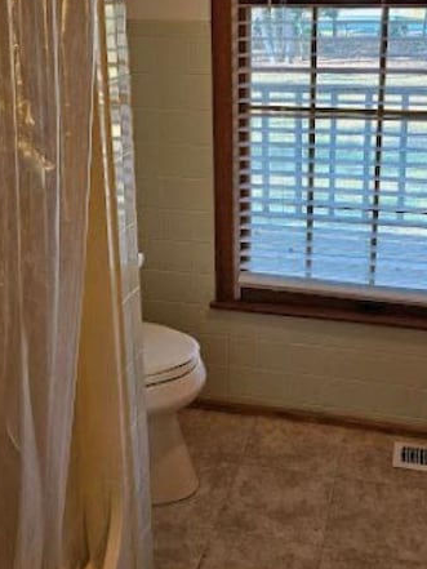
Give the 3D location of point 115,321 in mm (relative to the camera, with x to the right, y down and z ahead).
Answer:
(-199, 73, 1467)

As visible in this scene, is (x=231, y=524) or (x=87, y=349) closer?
(x=87, y=349)

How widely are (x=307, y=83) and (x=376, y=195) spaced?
1.38 ft

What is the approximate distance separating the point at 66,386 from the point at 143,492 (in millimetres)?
512

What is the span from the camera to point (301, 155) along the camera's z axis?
2.22 meters

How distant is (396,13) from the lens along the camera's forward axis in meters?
1.96

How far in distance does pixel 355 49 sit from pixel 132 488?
4.51 feet

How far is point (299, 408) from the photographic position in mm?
2527

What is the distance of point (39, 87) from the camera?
1.11 metres

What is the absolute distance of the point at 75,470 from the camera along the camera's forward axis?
1.60 meters

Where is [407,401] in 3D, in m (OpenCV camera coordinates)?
(0.66, 0.39, 2.39)

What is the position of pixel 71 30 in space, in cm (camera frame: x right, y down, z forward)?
(-24, -43, 114)

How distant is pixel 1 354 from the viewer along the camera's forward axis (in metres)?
1.19

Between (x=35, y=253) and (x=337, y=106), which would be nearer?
(x=35, y=253)

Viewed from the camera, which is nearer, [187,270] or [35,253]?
[35,253]

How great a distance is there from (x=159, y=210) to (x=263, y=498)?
0.98 meters

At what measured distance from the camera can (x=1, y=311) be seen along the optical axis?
117 centimetres

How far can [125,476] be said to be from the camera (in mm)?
1604

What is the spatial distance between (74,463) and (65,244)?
0.58 meters

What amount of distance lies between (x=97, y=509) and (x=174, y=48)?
1368mm

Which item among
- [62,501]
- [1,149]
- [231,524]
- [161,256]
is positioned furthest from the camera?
[161,256]

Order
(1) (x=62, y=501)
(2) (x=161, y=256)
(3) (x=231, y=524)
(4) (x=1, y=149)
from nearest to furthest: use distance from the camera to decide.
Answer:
(4) (x=1, y=149), (1) (x=62, y=501), (3) (x=231, y=524), (2) (x=161, y=256)

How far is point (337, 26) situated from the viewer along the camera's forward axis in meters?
2.03
